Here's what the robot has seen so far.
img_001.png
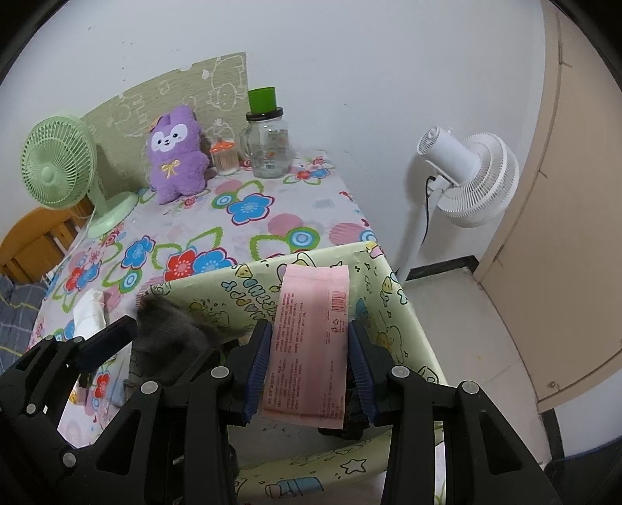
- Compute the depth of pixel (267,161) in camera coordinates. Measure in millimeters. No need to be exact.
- 430 millimetres
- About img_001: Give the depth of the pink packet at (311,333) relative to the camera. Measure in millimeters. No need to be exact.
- 117 millimetres
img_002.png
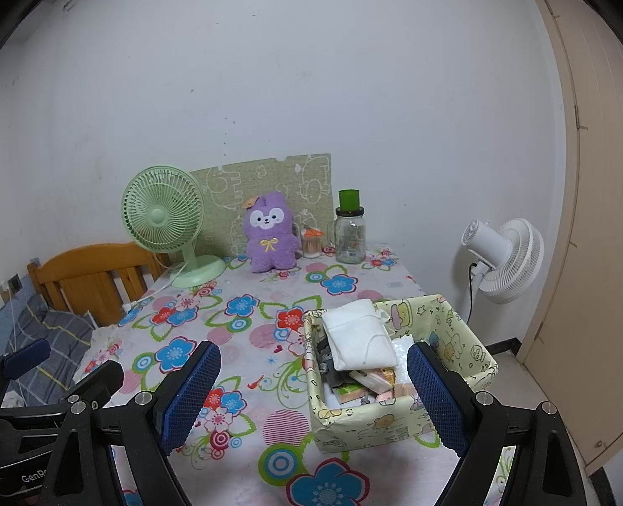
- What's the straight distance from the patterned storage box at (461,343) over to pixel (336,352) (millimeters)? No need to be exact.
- 156 millimetres
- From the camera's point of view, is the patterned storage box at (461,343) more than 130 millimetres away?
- Yes
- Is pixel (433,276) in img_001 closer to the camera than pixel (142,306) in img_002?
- No
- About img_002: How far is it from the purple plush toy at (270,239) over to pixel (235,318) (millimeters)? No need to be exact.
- 237 millimetres
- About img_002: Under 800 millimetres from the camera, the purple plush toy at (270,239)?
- Yes
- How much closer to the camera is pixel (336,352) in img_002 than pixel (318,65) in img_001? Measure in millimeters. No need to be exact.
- 157 millimetres
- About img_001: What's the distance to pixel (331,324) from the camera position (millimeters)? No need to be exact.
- 120 millimetres
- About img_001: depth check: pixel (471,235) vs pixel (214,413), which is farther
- Pixel (471,235)
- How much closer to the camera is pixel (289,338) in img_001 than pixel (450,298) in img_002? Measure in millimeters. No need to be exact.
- 784 millimetres
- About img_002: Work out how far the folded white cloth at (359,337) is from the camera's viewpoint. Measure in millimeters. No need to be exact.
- 253 millimetres
